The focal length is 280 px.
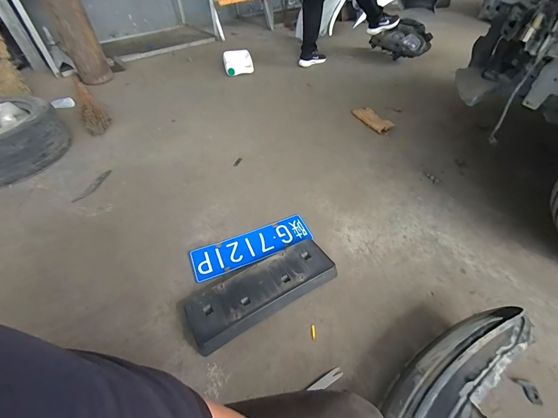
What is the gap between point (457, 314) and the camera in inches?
31.85

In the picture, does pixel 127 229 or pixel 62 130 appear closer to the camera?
pixel 127 229

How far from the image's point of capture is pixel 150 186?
1.275 metres

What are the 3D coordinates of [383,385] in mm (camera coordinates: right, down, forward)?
(258, 438, 691)

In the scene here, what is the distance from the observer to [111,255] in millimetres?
992

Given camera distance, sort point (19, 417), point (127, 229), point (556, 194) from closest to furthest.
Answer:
1. point (19, 417)
2. point (556, 194)
3. point (127, 229)

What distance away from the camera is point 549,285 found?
0.872 metres

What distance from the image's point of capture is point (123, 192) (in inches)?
49.69

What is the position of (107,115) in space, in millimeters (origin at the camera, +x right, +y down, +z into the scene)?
(-1029, -561, 1679)

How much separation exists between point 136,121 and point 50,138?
462 millimetres

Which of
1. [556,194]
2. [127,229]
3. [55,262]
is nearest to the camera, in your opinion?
[556,194]

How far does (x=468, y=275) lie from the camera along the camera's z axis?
0.907 m

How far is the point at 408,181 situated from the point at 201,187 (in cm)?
91.7

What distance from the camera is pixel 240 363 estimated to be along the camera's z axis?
0.750m

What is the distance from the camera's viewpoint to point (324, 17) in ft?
7.981

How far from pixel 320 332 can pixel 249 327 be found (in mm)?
203

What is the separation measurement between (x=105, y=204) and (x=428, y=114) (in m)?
1.750

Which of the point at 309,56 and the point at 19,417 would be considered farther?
the point at 309,56

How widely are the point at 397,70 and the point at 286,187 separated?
1.469 metres

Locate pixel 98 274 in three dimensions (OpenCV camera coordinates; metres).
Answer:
(-0.599, 0.218, 0.928)

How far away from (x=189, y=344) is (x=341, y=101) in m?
1.562

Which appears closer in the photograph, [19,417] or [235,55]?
[19,417]

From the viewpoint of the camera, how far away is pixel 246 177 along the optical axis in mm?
1273
